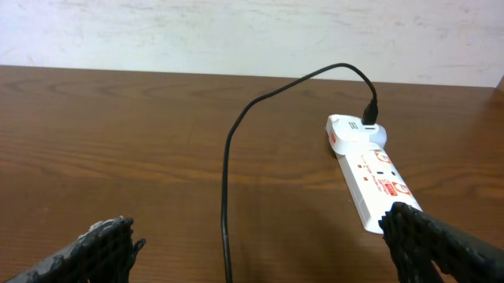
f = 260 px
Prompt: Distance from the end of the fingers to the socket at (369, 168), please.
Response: 25.2 centimeters

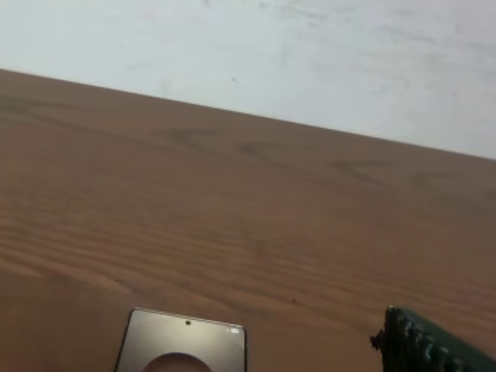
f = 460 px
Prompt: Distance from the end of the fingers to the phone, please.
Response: 20.4 centimeters

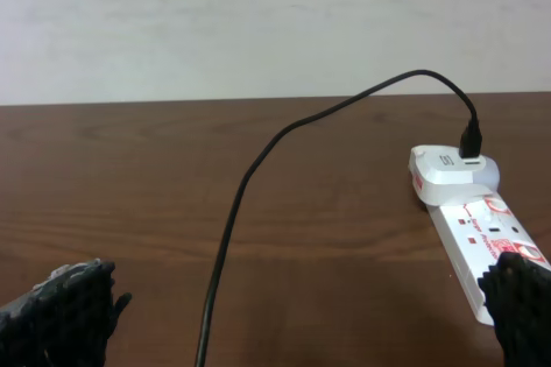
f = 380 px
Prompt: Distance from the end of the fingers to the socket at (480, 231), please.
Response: 25.9 centimeters

